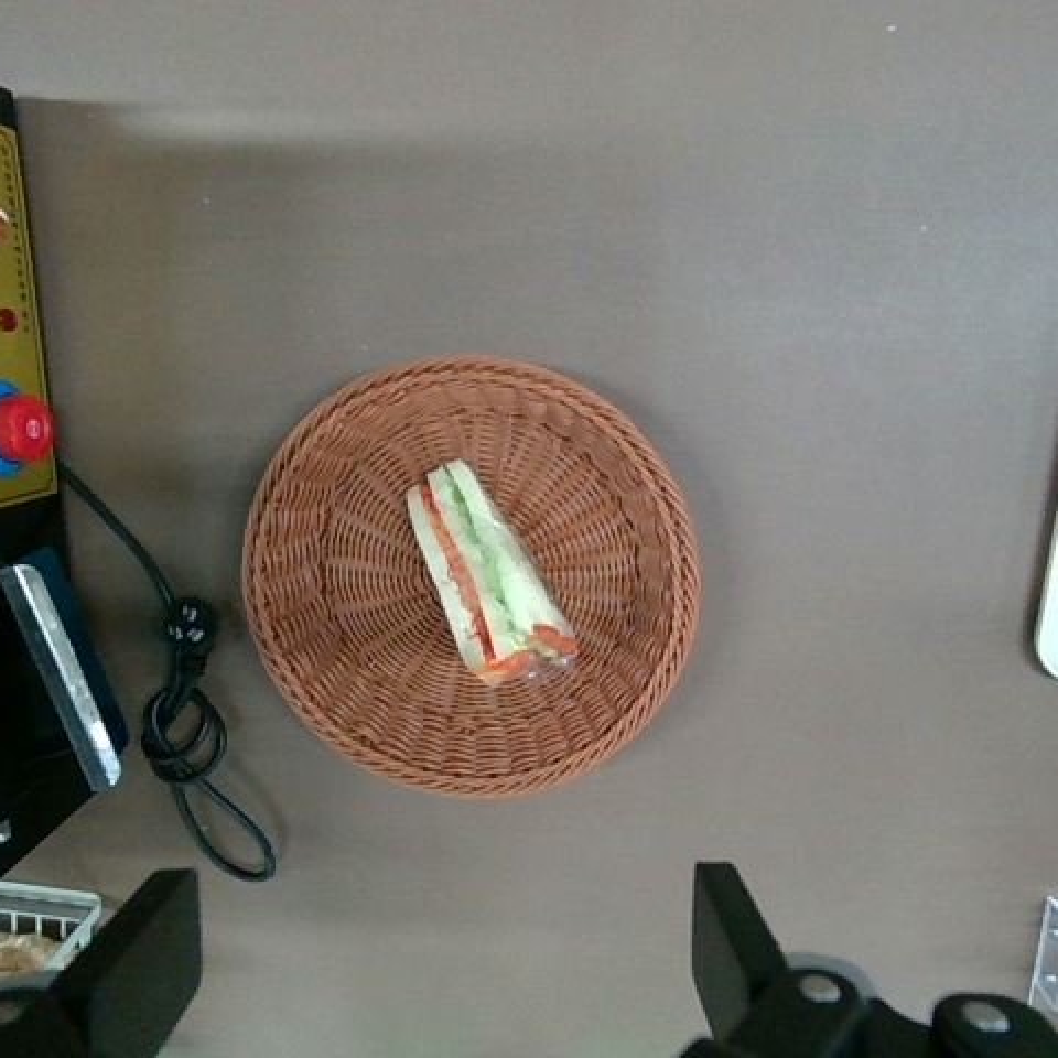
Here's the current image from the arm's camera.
**I'm trying to figure out which is smaller in real life, the sandwich at (512, 633) or the basket at (351, 633). Which is it?**
sandwich

**Which way must the sandwich at (512, 633) move to reach the basket at (351, 633), left or right?**
left

